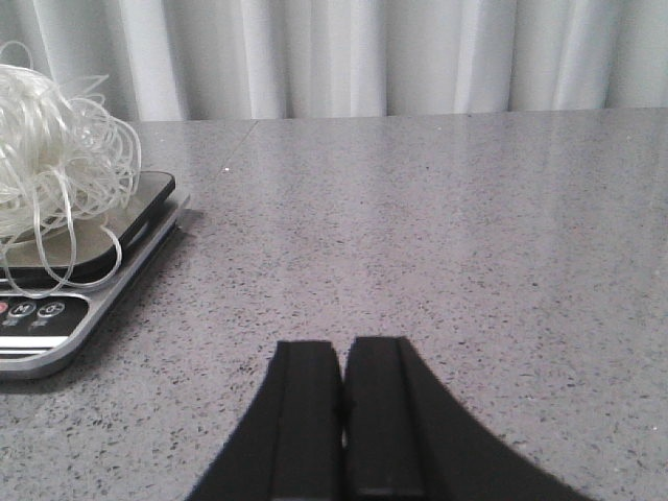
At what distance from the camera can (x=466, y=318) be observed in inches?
10.64

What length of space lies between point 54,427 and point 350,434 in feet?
0.605

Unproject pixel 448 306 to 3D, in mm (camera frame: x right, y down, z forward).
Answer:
(64, 37, 282)

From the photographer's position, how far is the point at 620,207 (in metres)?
0.387

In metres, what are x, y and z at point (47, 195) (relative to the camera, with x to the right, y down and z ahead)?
(-0.156, -0.024, 0.286)

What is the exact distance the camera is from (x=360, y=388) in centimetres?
9.0

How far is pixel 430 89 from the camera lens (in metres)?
0.688

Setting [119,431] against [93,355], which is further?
[93,355]

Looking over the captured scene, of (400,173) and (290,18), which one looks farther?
(290,18)

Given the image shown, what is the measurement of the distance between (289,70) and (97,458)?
0.576 metres

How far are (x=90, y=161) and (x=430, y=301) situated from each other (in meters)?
0.215

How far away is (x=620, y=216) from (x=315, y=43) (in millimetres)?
446

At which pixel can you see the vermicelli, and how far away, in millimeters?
(57,146), 287 millimeters

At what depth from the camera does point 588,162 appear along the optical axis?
1.571 feet

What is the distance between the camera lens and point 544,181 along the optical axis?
44.1cm

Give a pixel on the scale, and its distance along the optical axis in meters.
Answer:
(63, 303), 0.259 meters

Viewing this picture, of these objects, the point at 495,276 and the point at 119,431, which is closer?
the point at 119,431

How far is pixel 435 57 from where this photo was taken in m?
0.669

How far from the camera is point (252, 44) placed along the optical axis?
65.0 cm
